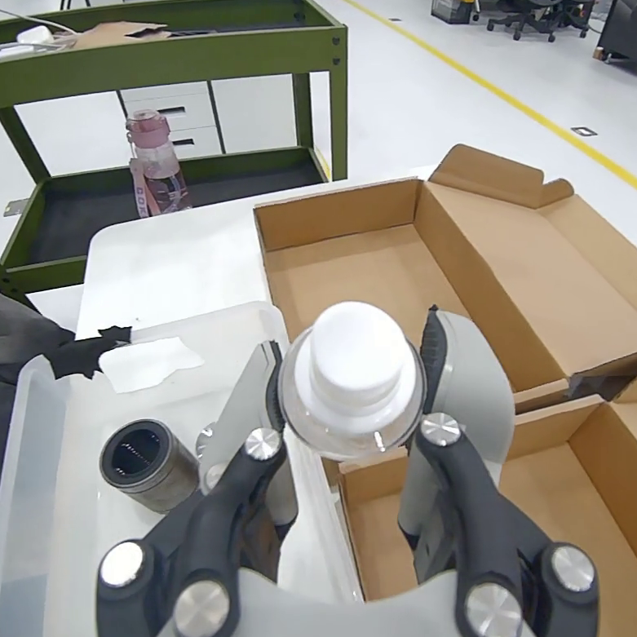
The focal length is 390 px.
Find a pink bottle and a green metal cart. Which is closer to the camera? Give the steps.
Pink bottle: pixel (155, 163), depth ≈ 77.9 cm
Green metal cart: pixel (242, 35), depth ≈ 51.8 cm
Comparison: 51.8 < 77.9
Closer to the camera: green metal cart
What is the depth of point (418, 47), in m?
3.048
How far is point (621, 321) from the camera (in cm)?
41.3
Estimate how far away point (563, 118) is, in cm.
225.7
